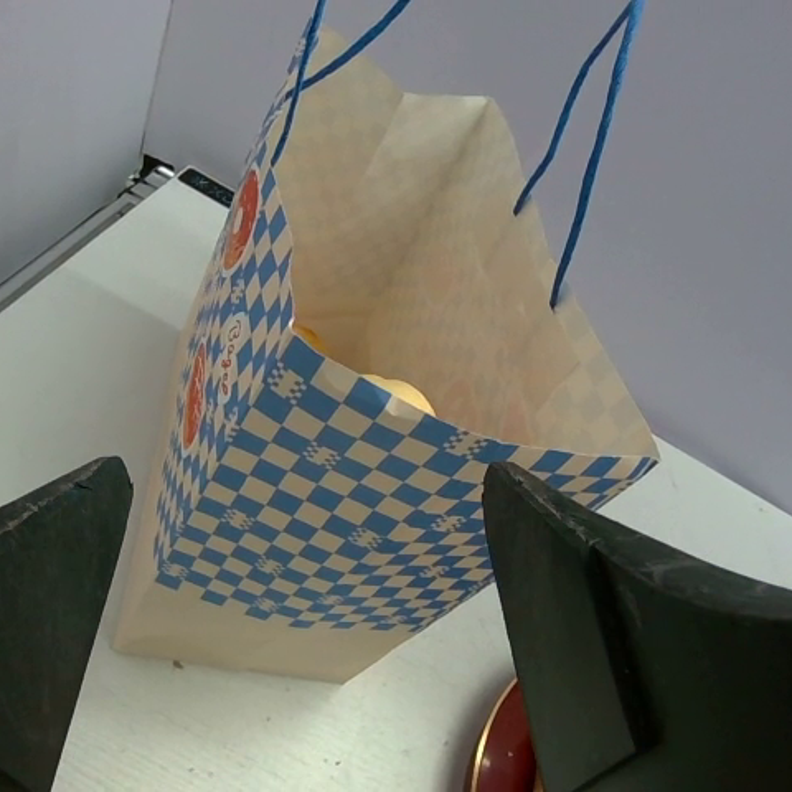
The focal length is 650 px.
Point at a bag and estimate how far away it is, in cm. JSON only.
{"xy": [311, 535], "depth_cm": 27.2}
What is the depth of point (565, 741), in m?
0.099
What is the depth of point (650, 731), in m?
0.074
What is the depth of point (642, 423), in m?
0.240
